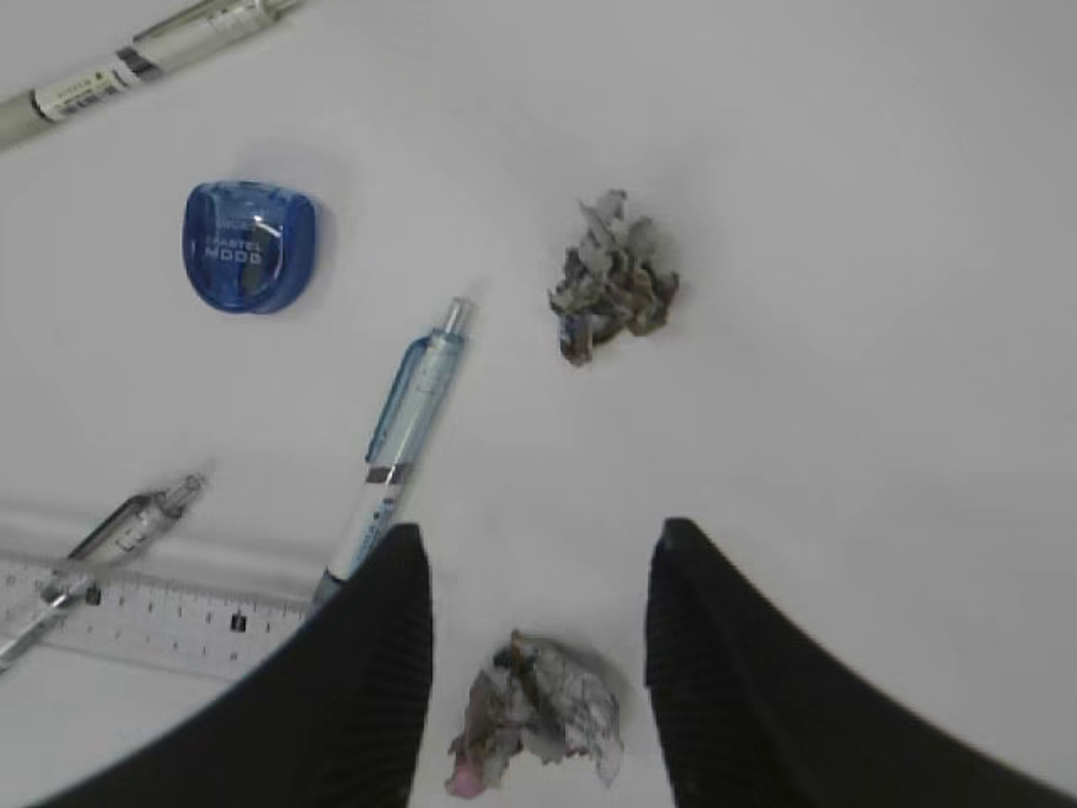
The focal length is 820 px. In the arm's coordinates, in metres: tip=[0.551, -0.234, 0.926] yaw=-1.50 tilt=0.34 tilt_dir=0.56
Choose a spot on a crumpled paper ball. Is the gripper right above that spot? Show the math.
Crumpled paper ball: at (535, 733)
Going straight down, the gripper lands at: (597, 396)
Gap right in the image ≈ -0.016 m
Gap up in the image ≈ -0.096 m
Image right, in the arm's axes = (cos(yaw), sin(yaw)) = (cos(-1.50), sin(-1.50)) = (0.071, -0.997)
Image up, in the arm's axes = (-sin(yaw), cos(yaw)) = (0.997, 0.071)
Move = gap right * image right + gap up * image up = -0.016 * (0.071, -0.997) + (-0.096) * (0.997, 0.071) = (-0.097, 0.009) m
Target = tip + move = (0.551, -0.234) + (-0.097, 0.009) = (0.454, -0.225) m
Length of the move = sqrt((-0.097)^2 + 0.009^2) = 0.097 m
Lined up (within 0.02 m)? 0.097 >= 0.02, so no
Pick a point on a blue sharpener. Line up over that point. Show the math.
Blue sharpener: at (249, 248)
Going straight down, the gripper lands at: (597, 396)
Gap right in the image ≈ -0.104 m
Gap up in the image ≈ 0.045 m
Image right, in the arm's axes = (cos(yaw), sin(yaw)) = (cos(-1.50), sin(-1.50)) = (0.071, -0.997)
Image up, in the arm's axes = (-sin(yaw), cos(yaw)) = (0.997, 0.071)
Move = gap right * image right + gap up * image up = -0.104 * (0.071, -0.997) + 0.045 * (0.997, 0.071) = (0.037, 0.107) m
Target = tip + move = (0.551, -0.234) + (0.037, 0.107) = (0.588, -0.127) m
Length of the move = sqrt(0.037^2 + 0.107^2) = 0.113 m
Lined up already (within 0.02 m)? 0.113 >= 0.02, so no
